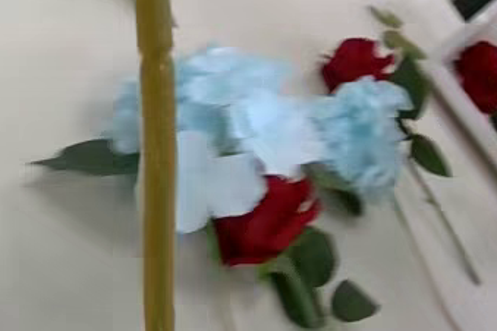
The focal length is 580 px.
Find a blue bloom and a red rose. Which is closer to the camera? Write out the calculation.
Blue bloom: at (359, 132), depth ≈ 52.0 cm
Red rose: at (285, 210), depth ≈ 39.7 cm
Depths: 39.7 < 52.0
Answer: red rose
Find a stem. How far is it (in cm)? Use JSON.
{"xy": [455, 239], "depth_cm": 67.0}
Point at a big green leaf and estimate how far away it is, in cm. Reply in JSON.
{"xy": [88, 157], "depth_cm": 36.7}
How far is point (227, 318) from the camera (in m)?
0.394
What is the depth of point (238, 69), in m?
0.371
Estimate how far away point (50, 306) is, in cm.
31.9
